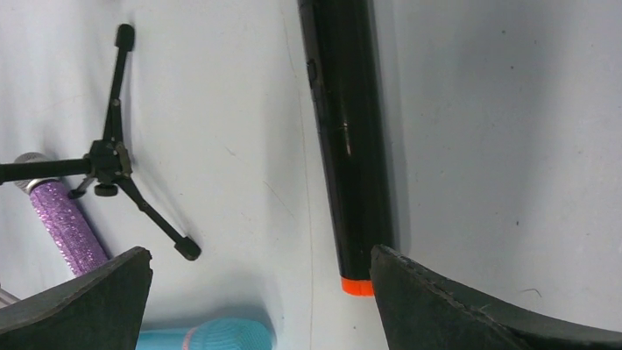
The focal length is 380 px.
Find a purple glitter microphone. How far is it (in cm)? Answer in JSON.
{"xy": [58, 212], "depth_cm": 42.3}
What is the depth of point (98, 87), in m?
0.389
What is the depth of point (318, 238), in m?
0.257
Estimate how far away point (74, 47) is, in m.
0.405
